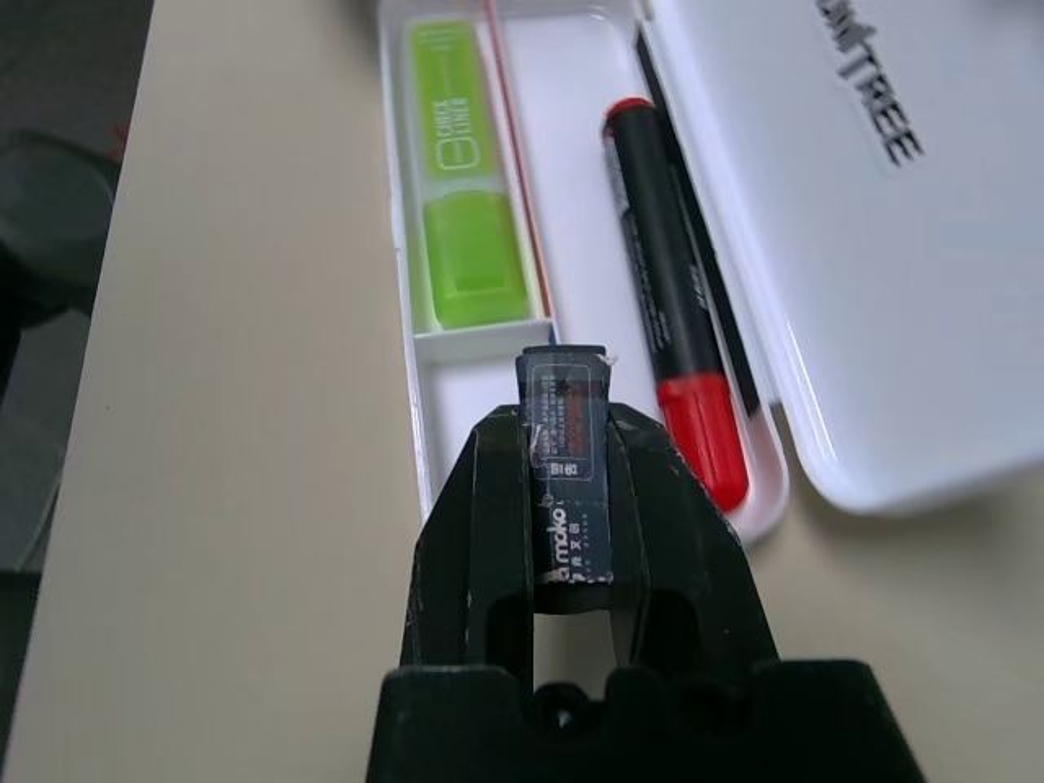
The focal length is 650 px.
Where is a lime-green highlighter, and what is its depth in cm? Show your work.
Location: (468, 221)
Edges: (421, 178), (499, 167)
Size in the image = √((499 - 421)² + (178 - 167)²) = 79 px
True size ≈ 2.3 cm
Distance = focal length · true size / size in the image = 650 · 2.3 / 79 = 18.9 cm
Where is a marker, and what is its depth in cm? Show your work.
Location: (694, 395)
Edges: (644, 312), (706, 298)
Size in the image = √((706 - 644)² + (312 - 298)²) = 64 px
True size ≈ 1.6 cm
Distance = focal length · true size / size in the image = 650 · 1.6 / 64 = 16.2 cm
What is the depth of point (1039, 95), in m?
0.117
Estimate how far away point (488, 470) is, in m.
0.100
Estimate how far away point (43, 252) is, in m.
0.332
